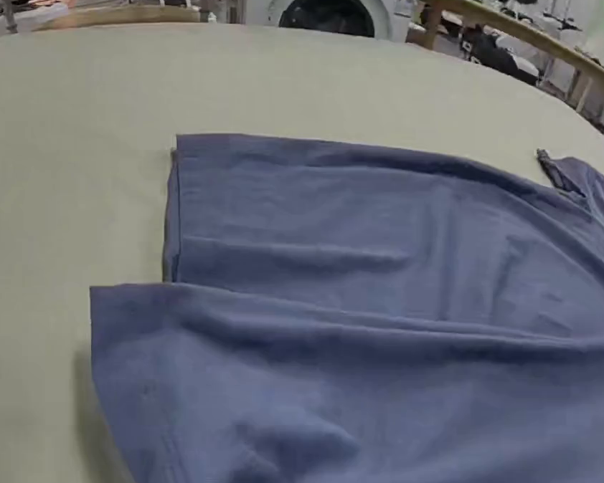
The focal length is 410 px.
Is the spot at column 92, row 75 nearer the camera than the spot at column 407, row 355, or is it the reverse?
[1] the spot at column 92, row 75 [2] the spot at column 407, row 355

[2]

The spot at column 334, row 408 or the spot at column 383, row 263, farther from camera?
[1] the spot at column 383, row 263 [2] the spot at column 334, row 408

[1]

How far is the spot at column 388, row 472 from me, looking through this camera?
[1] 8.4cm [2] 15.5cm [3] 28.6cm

[2]

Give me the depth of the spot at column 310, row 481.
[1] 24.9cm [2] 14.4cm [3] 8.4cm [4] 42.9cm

[2]

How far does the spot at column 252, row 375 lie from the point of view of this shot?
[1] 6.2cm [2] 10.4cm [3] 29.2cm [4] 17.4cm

[4]

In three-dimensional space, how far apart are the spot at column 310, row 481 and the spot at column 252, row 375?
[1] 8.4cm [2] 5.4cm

[2]

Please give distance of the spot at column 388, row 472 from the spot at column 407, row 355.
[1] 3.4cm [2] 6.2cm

[2]

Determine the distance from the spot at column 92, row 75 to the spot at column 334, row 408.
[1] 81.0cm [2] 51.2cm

[2]

